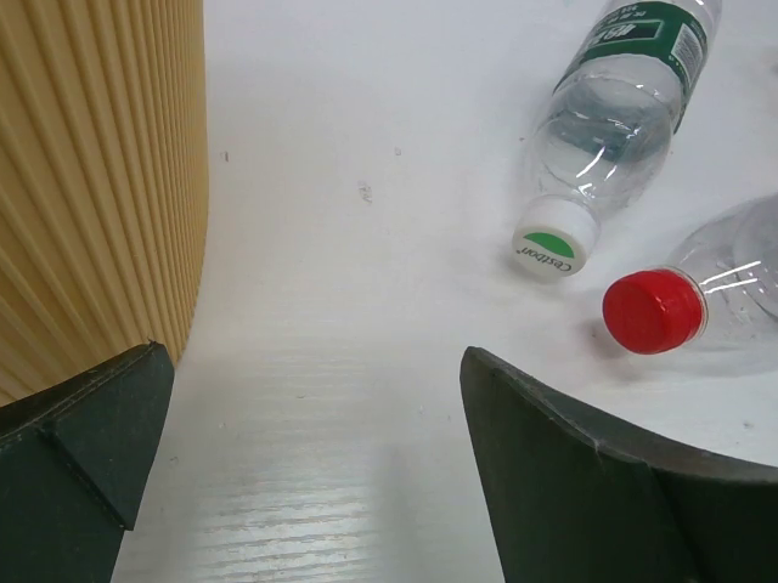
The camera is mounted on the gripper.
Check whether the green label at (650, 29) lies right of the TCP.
yes

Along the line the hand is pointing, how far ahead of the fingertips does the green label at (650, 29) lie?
18.9 centimetres

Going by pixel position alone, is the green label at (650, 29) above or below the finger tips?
above

